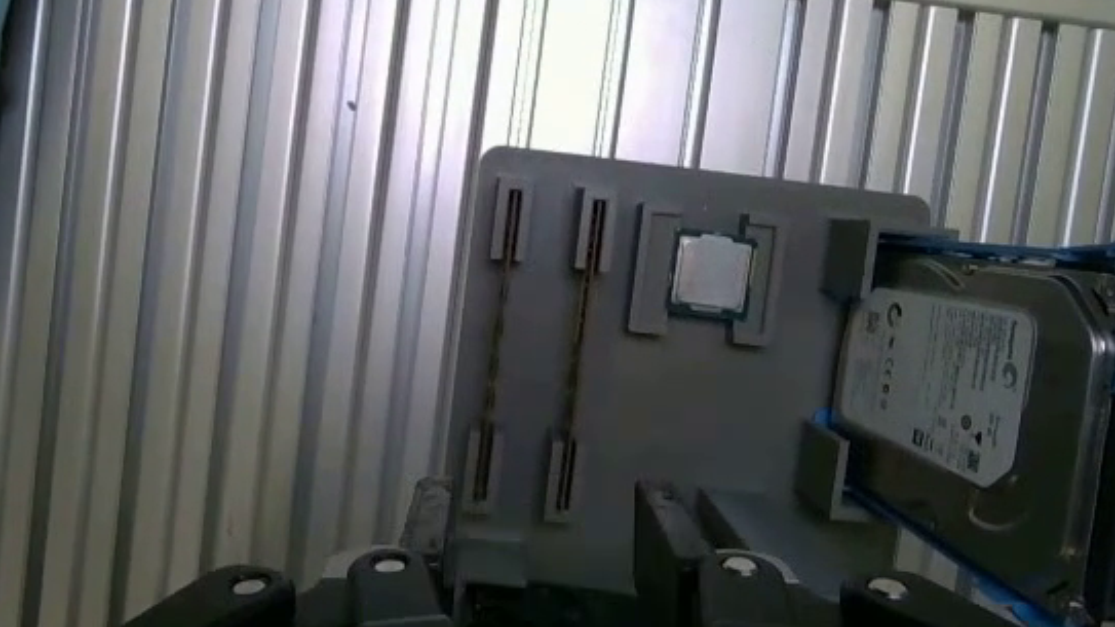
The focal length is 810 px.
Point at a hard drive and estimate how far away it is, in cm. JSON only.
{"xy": [978, 385], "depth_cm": 27.0}
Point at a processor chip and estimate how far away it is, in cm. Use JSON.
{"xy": [713, 274], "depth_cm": 35.4}
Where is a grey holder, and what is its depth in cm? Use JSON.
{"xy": [713, 428], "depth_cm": 36.9}
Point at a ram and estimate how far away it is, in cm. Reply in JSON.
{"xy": [575, 356], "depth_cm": 36.3}
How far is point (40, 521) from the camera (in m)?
0.373
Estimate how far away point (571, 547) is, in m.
0.370
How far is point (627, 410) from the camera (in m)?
0.367
